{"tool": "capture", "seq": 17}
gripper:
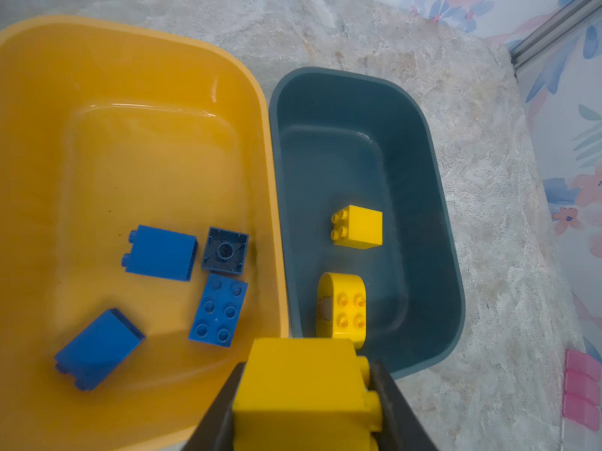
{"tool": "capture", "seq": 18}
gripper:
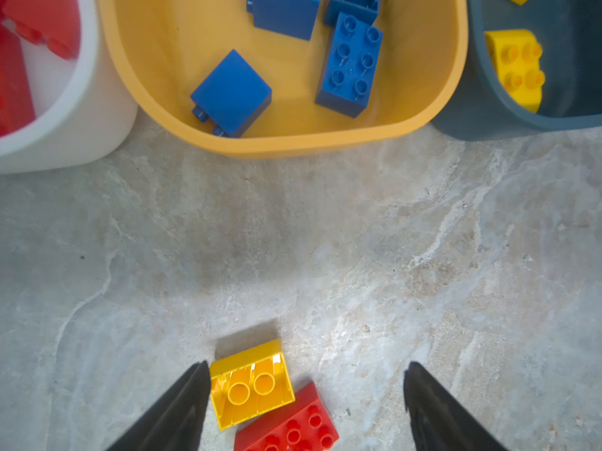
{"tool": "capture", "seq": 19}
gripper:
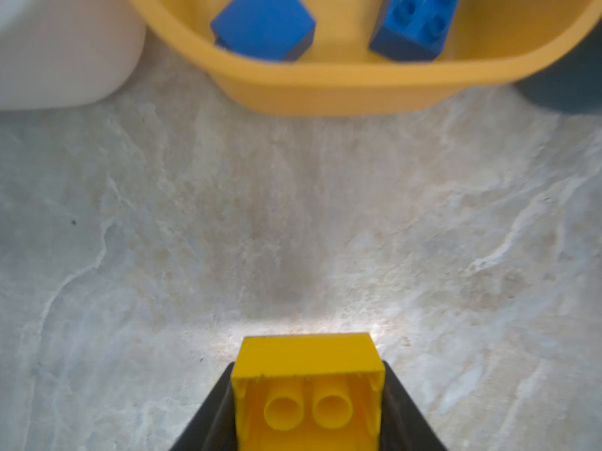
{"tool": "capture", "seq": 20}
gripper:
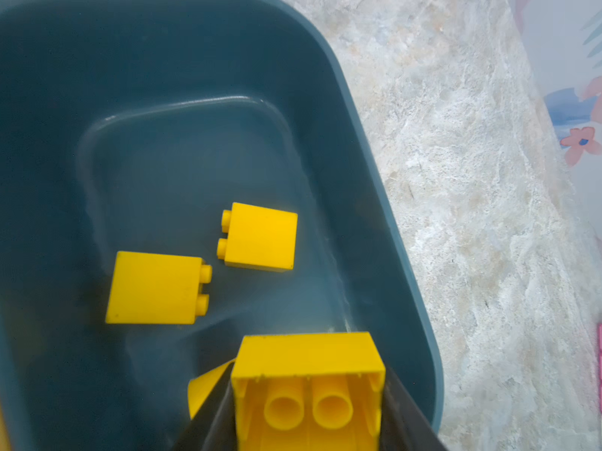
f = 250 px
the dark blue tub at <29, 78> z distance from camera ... 12 centimeters
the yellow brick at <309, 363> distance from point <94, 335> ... 11 centimeters
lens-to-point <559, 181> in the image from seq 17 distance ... 46 centimeters
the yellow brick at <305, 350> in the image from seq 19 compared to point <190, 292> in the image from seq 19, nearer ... the yellow brick at <305, 350> in the image from seq 19
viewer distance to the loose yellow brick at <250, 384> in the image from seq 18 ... 16 centimeters
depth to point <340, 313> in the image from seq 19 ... 15 centimeters
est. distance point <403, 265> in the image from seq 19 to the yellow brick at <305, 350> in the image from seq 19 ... 9 centimeters
